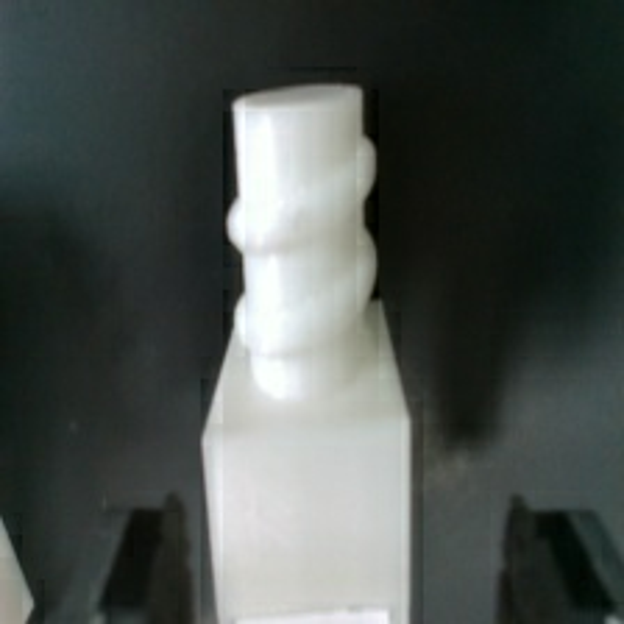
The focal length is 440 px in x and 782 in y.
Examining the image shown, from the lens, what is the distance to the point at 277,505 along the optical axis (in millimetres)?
60

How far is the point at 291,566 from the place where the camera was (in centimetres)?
6.1

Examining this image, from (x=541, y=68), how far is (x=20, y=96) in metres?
0.098

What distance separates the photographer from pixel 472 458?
0.098 m

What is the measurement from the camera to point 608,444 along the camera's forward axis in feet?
0.321

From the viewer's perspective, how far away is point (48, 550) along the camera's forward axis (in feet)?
0.336

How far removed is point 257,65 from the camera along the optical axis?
0.083 meters

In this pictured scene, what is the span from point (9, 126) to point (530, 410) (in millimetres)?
111

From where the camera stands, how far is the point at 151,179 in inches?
3.41

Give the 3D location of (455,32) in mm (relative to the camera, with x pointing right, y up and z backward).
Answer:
(26, 29, -82)

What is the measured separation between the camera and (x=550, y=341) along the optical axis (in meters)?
0.093

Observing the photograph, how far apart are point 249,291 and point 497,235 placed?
2.08 inches

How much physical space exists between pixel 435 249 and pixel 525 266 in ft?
0.060

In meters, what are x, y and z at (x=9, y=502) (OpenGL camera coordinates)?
(-0.070, -0.025, -0.100)

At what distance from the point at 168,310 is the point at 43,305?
0.084 feet

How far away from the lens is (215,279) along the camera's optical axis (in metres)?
0.090

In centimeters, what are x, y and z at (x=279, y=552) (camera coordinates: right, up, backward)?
(-0.5, -1.9, -6.1)
